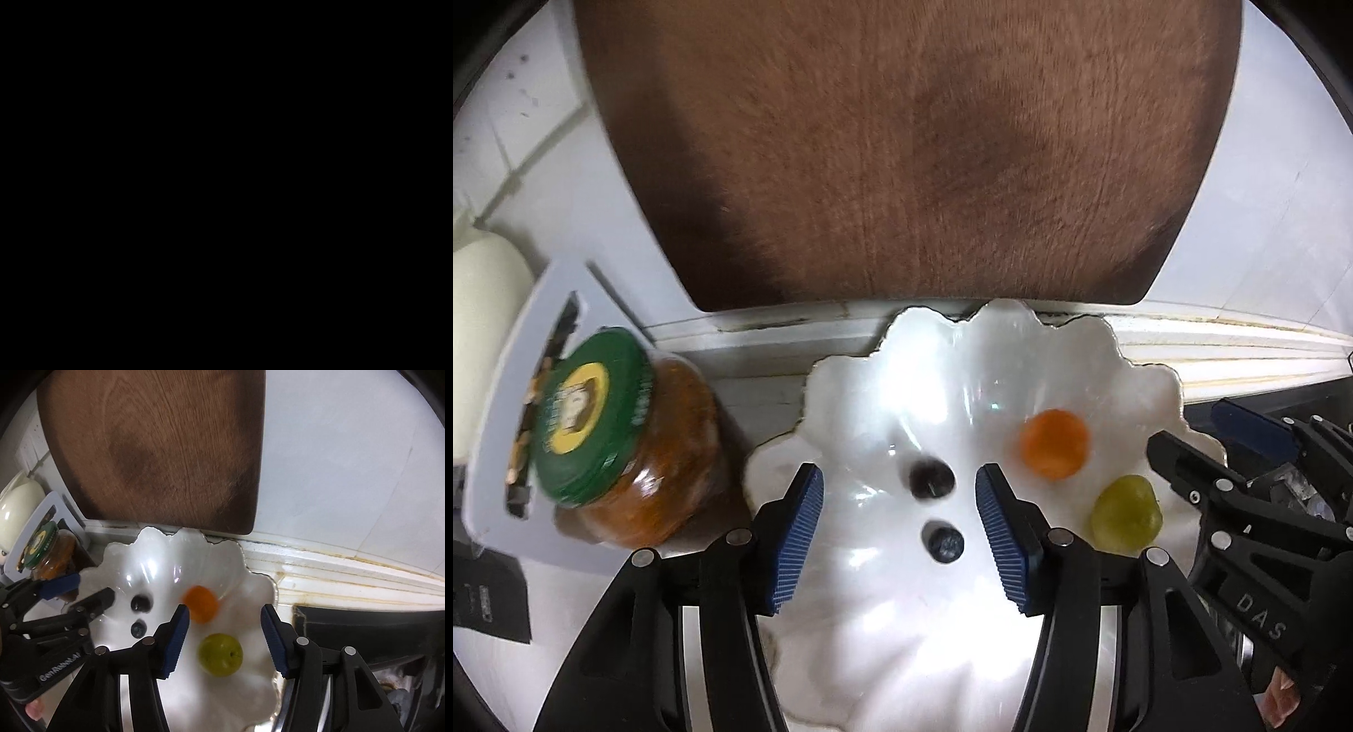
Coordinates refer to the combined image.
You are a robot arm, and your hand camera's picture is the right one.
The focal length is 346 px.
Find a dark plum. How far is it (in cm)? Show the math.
Position in the image: (931, 479)
Edges: (907, 480), (954, 475)
Size in pixels = √((954 - 907)² + (480 - 475)²) = 47 px
Actual size ≈ 2.9 cm
Distance = focal length × actual size / size in pixels = 346 × 2.9 / 47 = 21.3 cm
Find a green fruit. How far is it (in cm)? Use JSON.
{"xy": [1127, 512], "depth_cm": 15.3}
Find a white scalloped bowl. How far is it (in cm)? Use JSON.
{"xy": [1145, 389], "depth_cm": 18.4}
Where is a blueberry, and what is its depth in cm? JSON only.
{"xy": [944, 541], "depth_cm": 18.0}
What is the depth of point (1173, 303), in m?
0.213
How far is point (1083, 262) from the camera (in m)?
0.147
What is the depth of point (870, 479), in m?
0.206
